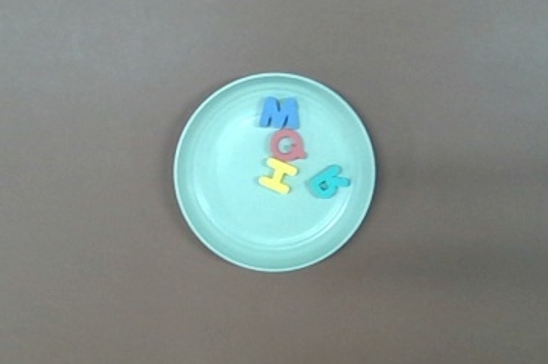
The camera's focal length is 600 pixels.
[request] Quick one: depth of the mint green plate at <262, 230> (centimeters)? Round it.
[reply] 62
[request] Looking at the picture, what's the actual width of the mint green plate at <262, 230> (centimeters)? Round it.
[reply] 20
